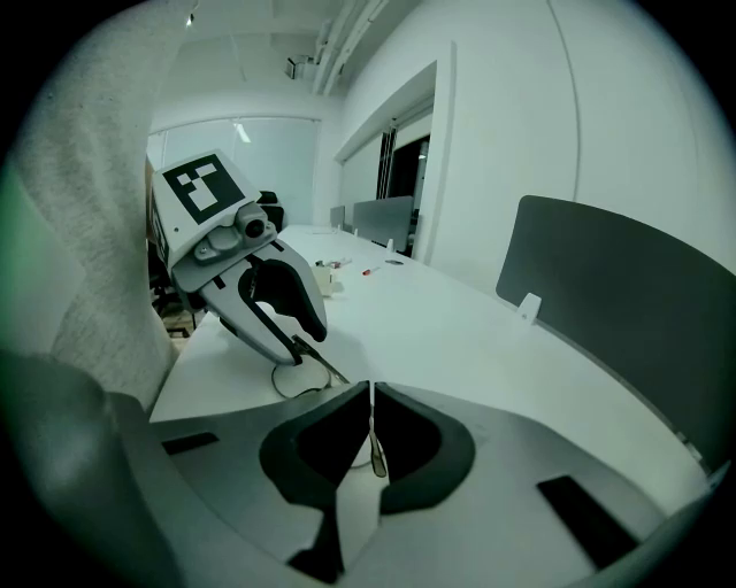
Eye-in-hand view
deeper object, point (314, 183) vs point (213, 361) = Point (314, 183).
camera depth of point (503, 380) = 0.165 metres.
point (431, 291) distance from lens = 0.402 metres.
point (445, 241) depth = 0.660 metres.
